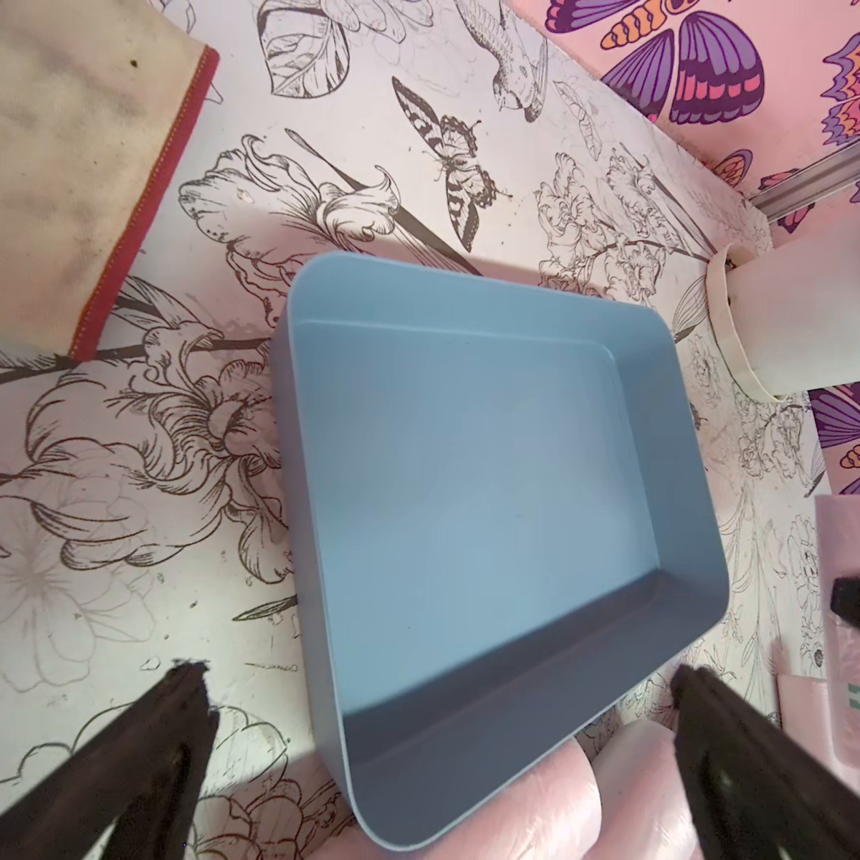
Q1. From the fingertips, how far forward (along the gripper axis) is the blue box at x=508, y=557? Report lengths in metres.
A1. Something like 0.127 m.

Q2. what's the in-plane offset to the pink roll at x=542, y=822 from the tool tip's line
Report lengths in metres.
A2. 0.034 m to the right and 0.107 m down, then it's aligned.

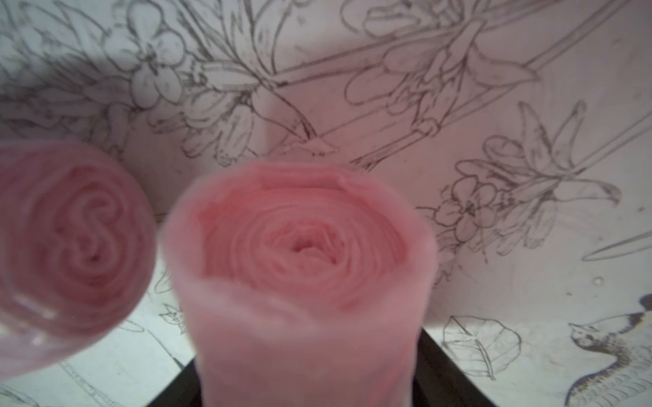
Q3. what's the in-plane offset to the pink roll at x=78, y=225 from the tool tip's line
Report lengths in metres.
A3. 0.054 m to the left and 0.060 m up, then it's aligned.

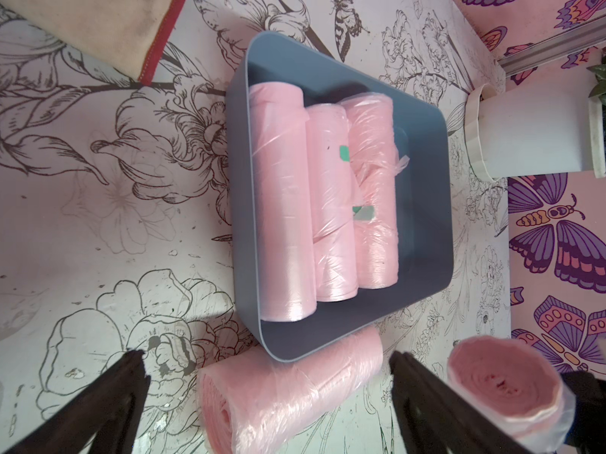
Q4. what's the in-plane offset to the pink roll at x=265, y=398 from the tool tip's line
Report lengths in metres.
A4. 0.003 m to the left and 0.051 m down, then it's aligned.

